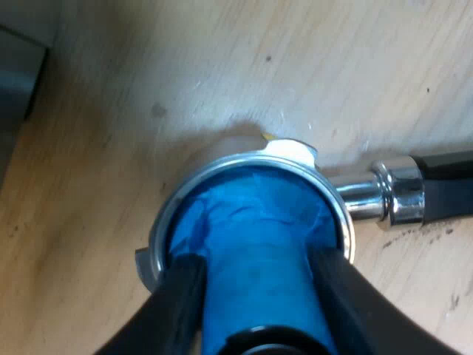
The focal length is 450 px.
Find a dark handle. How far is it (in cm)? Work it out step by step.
Location: (447, 173)
Edge pixels: (442, 154), (449, 217)
Size in the image = √((449 − 442)² + (217 − 154)²) = 63 px
True size ≈ 2.1 cm
Distance = focal length × true size / size in the image = 450 × 2.1 / 63 = 15.0 cm
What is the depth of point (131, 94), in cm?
15.0
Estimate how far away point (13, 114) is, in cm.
12.8
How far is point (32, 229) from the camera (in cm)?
15.4
